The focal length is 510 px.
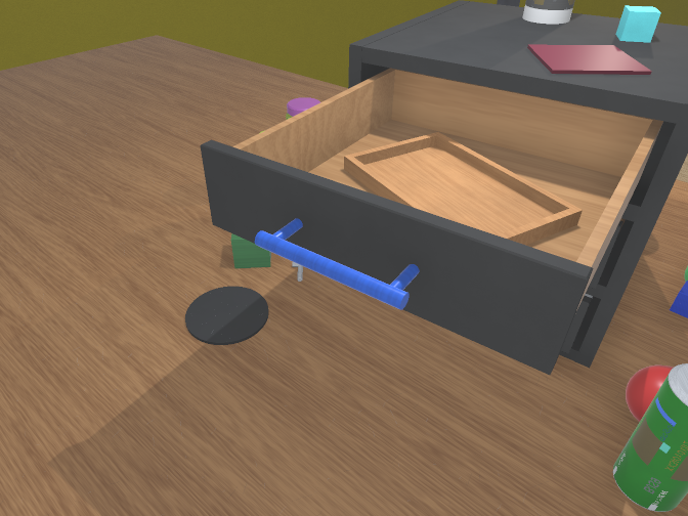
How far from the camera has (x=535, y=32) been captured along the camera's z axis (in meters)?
0.592

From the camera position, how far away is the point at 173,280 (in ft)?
2.247

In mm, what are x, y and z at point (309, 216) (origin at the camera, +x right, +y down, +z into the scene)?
(-24, -29, 355)

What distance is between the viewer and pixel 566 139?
516mm

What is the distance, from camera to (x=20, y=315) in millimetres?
622

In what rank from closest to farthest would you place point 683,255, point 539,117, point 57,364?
point 539,117, point 57,364, point 683,255

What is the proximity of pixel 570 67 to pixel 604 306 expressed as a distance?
23.7 cm

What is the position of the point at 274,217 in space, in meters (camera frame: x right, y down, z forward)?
(-0.052, -0.030, 0.377)

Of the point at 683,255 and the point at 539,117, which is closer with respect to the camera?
the point at 539,117

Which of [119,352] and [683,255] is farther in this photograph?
[683,255]

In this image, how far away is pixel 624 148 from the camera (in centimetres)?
49.2

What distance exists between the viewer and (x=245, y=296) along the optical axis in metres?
0.656

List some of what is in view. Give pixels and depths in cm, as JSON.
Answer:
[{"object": "block", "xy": [638, 24], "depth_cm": 55.0}, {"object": "tile", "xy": [587, 59], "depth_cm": 49.4}]

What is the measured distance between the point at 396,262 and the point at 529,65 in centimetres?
28.2

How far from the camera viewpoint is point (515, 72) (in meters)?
0.474

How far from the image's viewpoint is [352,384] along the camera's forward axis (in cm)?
55.2

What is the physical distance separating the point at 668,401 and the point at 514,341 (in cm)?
17.9

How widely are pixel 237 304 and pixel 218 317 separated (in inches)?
1.22
